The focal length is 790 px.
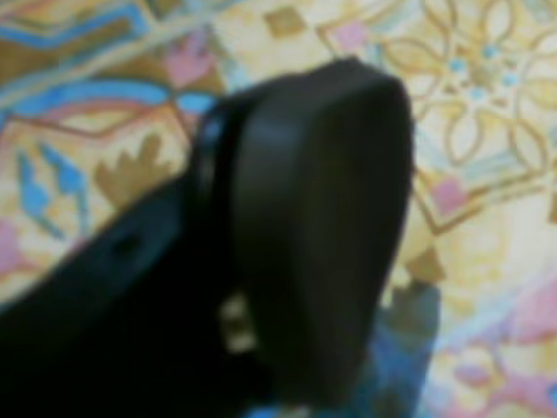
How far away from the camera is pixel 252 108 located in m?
0.086

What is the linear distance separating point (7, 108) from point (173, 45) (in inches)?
1.32

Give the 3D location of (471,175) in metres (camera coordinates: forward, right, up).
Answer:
(0.162, 0.040, 0.007)

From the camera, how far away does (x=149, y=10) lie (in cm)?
18.1

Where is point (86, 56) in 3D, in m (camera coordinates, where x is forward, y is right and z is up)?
(0.179, -0.037, 0.032)

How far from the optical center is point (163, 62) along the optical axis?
17.7 cm

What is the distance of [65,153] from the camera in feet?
0.569

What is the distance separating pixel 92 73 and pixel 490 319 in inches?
3.77

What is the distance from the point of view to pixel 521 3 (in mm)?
173

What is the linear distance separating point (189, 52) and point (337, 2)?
33mm

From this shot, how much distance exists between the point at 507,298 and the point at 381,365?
2.8 cm

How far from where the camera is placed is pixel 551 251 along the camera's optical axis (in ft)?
0.509

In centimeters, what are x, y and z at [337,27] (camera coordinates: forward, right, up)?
(17.5, 1.3, 4.0)

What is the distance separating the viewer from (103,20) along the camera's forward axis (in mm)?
181

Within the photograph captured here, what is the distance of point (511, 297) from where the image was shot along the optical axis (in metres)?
0.154

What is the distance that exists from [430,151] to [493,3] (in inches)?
1.57

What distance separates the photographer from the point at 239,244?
83 millimetres
